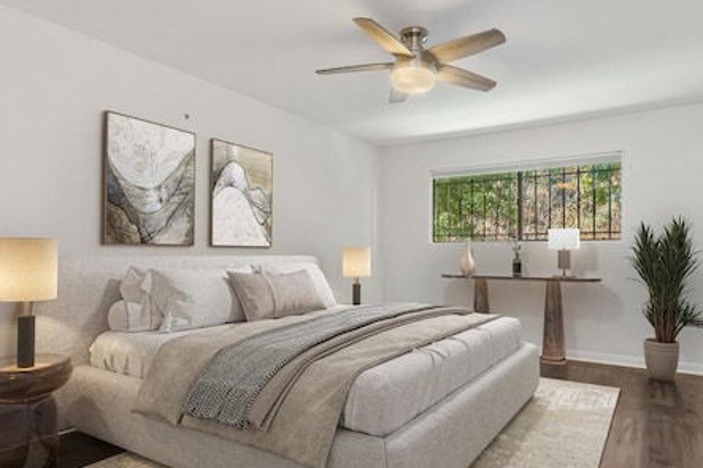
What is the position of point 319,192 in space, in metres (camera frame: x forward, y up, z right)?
(5.11, 0.46, -0.34)

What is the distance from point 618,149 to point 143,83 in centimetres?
443

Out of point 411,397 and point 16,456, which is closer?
point 411,397

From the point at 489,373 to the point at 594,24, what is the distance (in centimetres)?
227

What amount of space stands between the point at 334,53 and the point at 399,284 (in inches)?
135

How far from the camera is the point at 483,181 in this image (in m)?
5.46

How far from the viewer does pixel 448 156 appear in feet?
18.5

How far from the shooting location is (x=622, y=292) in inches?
172

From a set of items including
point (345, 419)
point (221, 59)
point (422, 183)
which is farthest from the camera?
point (422, 183)

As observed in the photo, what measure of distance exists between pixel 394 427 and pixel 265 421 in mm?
531

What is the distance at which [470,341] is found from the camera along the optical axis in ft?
8.10

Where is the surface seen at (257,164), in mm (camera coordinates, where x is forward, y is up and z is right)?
(4375, 657, -870)

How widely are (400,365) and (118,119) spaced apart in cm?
270

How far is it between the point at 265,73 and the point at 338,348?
98.6 inches

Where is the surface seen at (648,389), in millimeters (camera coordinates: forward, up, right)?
(3480, -1302, 2484)

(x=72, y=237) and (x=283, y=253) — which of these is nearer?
(x=72, y=237)

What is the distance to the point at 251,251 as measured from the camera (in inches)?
169

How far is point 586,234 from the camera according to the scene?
469 cm

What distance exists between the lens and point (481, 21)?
2.73 metres

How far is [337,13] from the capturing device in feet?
8.95

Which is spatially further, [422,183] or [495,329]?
[422,183]

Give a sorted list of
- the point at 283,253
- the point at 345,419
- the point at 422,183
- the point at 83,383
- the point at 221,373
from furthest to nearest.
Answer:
the point at 422,183
the point at 283,253
the point at 83,383
the point at 221,373
the point at 345,419

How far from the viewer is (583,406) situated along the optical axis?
307cm
